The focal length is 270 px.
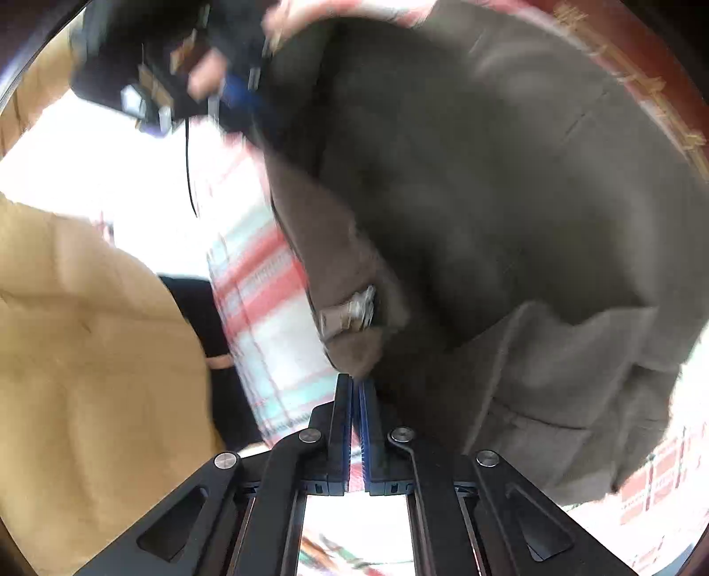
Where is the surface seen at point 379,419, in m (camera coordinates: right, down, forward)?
(0.008, 0.037, 0.084)

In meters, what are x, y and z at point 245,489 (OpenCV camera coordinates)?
(-0.029, 0.049, 0.056)

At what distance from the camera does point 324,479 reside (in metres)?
0.062

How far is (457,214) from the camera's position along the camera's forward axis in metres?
0.155

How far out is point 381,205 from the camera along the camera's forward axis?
178mm

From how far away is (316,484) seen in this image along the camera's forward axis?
61mm

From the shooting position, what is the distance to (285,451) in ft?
0.215

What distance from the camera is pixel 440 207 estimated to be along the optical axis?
0.160 metres

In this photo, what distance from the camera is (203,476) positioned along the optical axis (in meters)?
0.052

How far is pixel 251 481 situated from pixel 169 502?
2.5cm

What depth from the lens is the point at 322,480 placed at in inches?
2.44

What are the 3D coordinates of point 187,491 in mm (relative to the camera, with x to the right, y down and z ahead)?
(-42, 47, 47)

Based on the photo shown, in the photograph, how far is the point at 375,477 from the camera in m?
0.061
